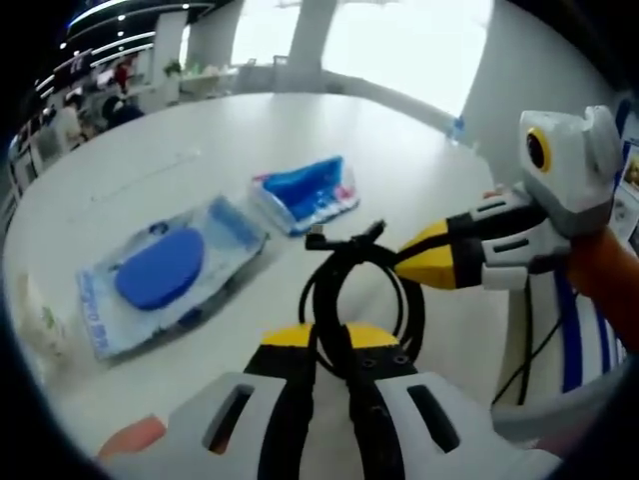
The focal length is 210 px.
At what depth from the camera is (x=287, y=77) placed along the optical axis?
1046 millimetres

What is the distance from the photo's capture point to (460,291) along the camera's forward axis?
0.23m

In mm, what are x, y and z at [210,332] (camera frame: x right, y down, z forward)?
(-95, 79, 138)

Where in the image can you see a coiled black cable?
(359, 285)

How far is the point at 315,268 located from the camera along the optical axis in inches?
8.28

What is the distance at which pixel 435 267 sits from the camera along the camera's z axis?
0.403 feet

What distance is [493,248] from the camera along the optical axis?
0.10 metres

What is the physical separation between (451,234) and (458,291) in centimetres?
13.4

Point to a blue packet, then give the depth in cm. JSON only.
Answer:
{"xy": [305, 192], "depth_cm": 27.1}

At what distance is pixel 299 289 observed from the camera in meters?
0.19

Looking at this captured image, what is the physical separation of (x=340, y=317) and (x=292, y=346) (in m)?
0.11

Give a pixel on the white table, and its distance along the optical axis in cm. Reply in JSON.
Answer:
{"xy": [300, 130], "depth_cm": 50.0}

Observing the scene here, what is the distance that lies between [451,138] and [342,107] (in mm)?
834

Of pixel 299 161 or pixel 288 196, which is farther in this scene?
pixel 299 161

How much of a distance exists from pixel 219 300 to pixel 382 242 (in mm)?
197

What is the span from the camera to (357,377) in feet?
0.21

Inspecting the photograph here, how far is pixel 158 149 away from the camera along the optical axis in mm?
322

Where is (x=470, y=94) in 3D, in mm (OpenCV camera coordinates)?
(1307, -1279, 1291)

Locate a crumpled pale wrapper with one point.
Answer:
(40, 320)

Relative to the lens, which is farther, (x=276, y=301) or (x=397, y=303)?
(x=397, y=303)

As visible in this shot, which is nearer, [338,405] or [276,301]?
[338,405]
